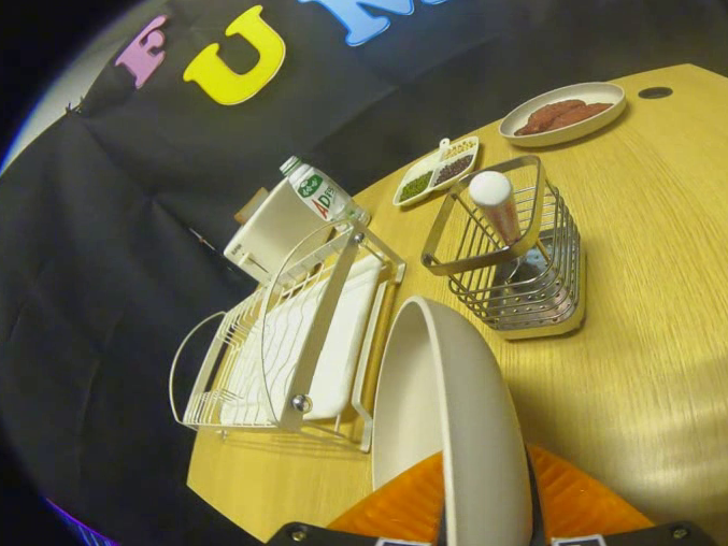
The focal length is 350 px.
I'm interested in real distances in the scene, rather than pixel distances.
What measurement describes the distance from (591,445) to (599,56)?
818mm

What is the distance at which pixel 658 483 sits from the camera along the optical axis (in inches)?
3.71

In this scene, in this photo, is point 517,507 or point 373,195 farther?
point 373,195

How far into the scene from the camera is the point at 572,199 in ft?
0.961

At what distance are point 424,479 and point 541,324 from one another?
0.146 meters

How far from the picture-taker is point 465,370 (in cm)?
10.3

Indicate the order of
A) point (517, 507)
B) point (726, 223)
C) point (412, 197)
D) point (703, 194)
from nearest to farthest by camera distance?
point (517, 507) → point (726, 223) → point (703, 194) → point (412, 197)

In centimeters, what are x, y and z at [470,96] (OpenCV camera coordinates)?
(18.9, -45.2, 66.2)

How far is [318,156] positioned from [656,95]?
0.734 metres

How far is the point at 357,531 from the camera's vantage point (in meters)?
0.073

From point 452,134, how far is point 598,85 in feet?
1.253

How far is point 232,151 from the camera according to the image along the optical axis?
2.839ft

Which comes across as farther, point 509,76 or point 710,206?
point 509,76

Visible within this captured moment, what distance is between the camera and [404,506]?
0.084 meters

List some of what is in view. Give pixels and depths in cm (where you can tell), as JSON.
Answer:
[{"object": "white plate", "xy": [454, 428], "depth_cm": 8.4}, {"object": "wire basket", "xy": [524, 276]}, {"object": "spoon", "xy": [498, 205]}, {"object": "dish rack", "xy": [286, 342], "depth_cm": 50.0}]

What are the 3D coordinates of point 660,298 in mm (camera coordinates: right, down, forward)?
(182, 14, 162)

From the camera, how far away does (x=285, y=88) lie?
73.1cm

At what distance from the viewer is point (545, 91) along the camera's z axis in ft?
1.964
